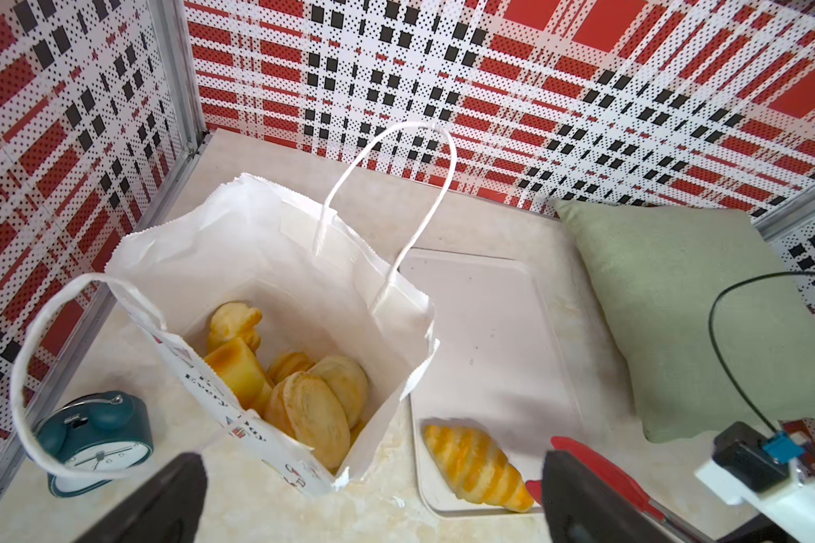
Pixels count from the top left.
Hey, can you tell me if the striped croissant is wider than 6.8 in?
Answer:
no
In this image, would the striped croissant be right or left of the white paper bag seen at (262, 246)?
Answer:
right
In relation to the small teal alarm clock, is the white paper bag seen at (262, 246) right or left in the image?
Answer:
right
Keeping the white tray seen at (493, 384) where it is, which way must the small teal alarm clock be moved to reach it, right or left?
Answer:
right
